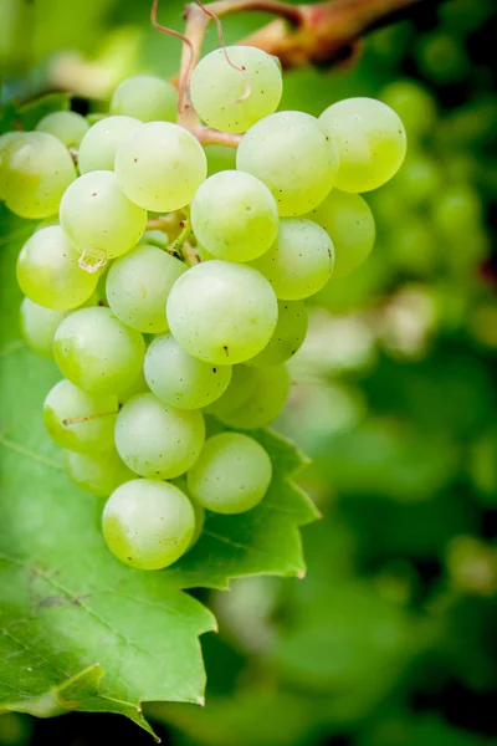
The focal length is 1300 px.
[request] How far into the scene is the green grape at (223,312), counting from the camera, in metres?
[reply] 0.194m or so.
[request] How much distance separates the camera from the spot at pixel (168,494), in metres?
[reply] Around 0.216m.
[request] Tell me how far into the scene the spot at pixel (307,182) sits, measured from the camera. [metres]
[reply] It's about 0.201m away.
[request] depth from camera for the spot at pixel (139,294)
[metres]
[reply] The camera is 0.204m from the spot at pixel (139,294).
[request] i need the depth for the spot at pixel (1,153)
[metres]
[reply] Approximately 0.220m.
